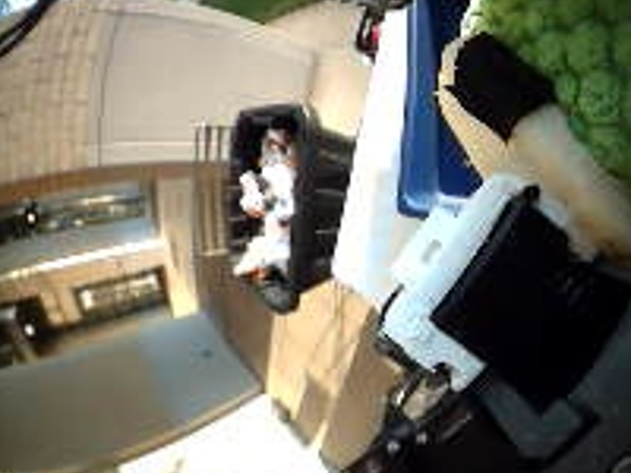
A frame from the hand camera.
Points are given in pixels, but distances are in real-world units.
pixel <298, 216> → pixel <153, 414> length ... 3.43 metres
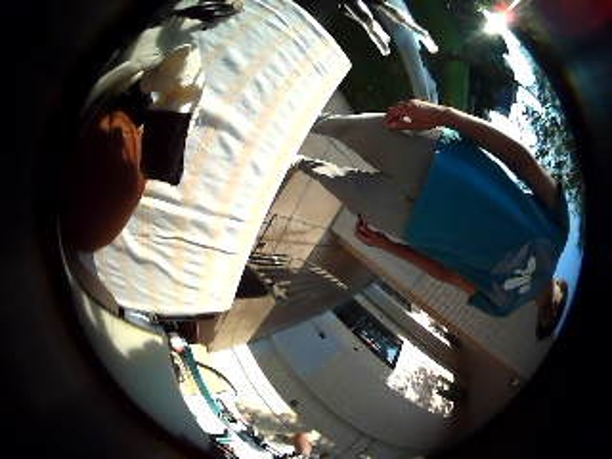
pixel <310, 220> → pixel <228, 163> length ... 1.32 metres
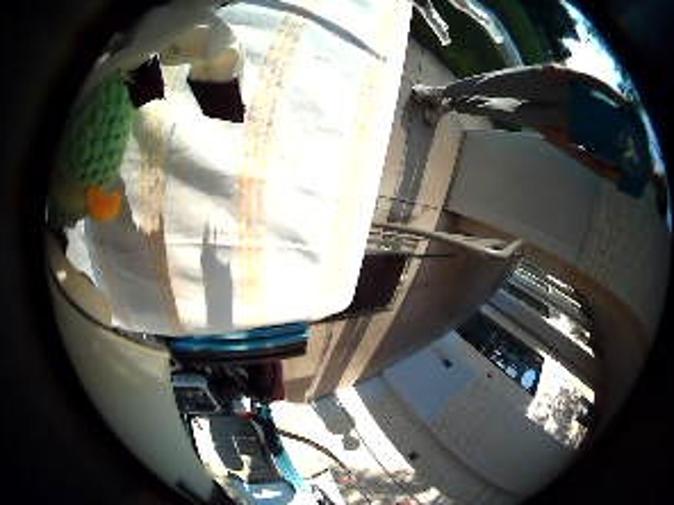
pixel <315, 271> → pixel <358, 342> length ... 1.78 metres
